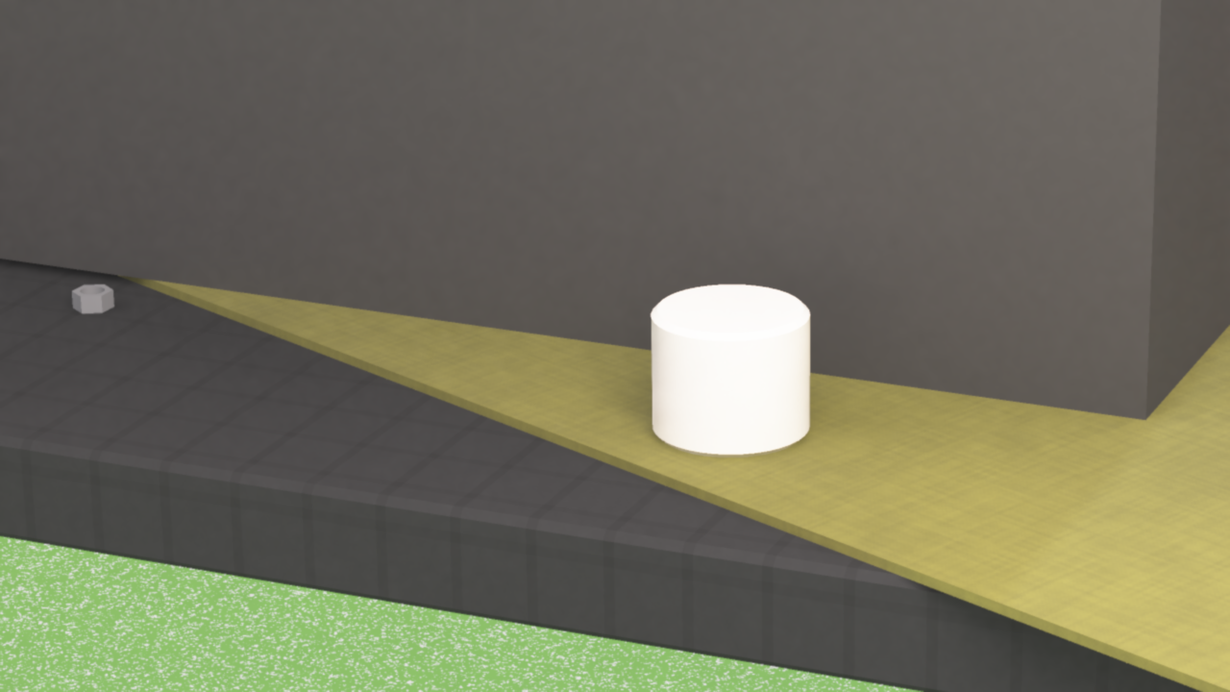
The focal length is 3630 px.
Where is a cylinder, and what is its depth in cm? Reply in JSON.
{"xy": [730, 370], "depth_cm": 85.7}
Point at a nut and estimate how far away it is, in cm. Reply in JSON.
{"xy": [92, 299], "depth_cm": 97.7}
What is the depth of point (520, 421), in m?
0.892
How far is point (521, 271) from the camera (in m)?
0.946
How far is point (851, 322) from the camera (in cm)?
91.0
